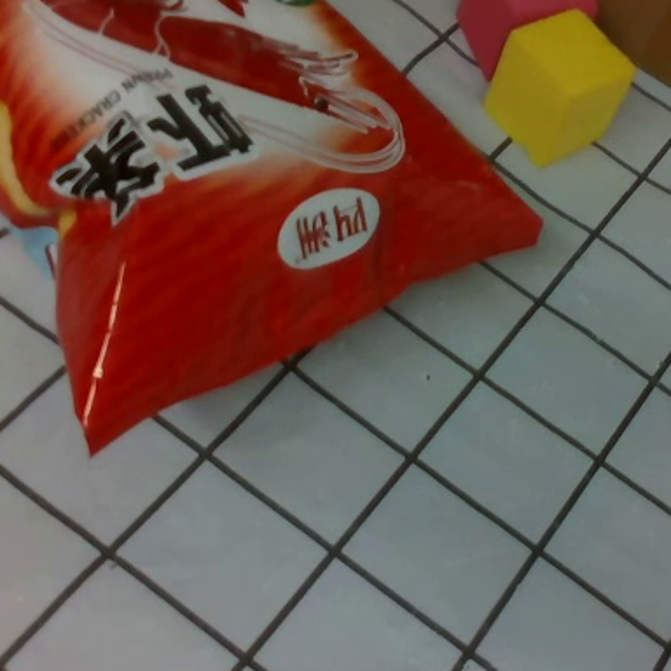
Is the yellow cube at (x=561, y=77) wider than 10 centimetres across? nope
In relation to the chip bag at (x=240, y=173), is the yellow cube at (x=561, y=77) right or left in the image? right
